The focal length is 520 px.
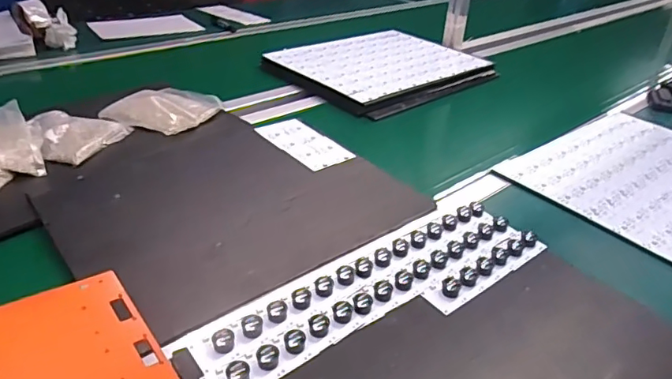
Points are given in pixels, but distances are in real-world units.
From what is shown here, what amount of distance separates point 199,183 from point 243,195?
0.072m

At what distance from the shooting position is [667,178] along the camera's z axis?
89.6cm

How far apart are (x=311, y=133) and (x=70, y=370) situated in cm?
59.8

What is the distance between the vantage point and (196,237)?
0.677 m

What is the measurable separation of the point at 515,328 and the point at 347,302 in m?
0.195

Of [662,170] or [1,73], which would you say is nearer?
[662,170]

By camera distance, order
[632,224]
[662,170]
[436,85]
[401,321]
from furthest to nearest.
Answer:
[436,85] → [662,170] → [632,224] → [401,321]

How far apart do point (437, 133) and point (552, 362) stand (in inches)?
40.59

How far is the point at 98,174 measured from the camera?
0.791 metres

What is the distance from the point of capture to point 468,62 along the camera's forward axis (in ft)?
4.304

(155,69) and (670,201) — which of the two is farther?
(155,69)

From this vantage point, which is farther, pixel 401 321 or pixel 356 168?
pixel 356 168

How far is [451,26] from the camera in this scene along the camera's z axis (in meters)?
1.389

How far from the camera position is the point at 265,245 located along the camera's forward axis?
692 mm

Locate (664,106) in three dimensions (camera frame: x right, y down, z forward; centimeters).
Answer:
(74.5, -18.7, 117.7)

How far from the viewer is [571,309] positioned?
1.999 ft

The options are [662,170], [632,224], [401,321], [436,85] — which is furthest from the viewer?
[436,85]

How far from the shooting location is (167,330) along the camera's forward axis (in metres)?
0.570

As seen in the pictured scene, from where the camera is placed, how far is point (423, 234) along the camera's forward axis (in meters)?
0.705

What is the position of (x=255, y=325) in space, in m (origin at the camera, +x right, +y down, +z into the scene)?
(-0.085, 0.143, 0.547)

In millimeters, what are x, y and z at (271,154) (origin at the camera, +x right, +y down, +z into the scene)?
(-109, -60, 881)

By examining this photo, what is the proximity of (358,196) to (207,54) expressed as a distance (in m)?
0.856

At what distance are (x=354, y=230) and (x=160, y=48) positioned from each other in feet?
3.085
